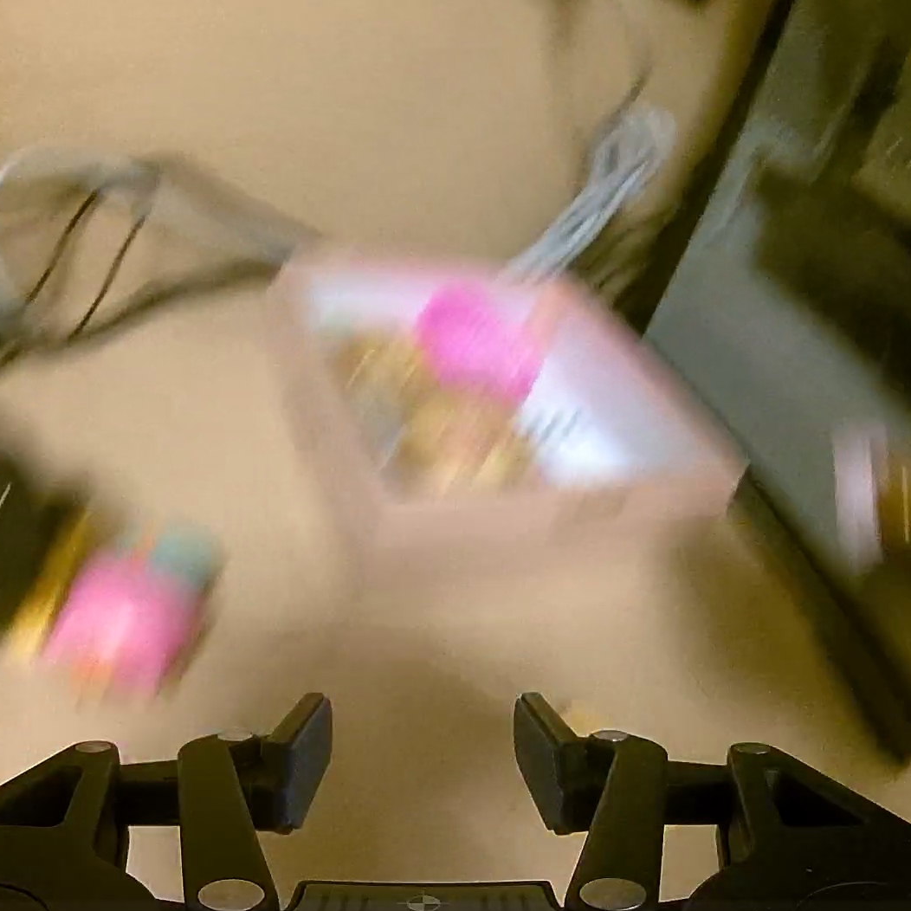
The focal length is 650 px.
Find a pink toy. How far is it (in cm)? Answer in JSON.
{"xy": [464, 337], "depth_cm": 34.4}
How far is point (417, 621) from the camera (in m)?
0.26
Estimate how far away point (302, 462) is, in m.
0.30
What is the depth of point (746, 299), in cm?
33.7
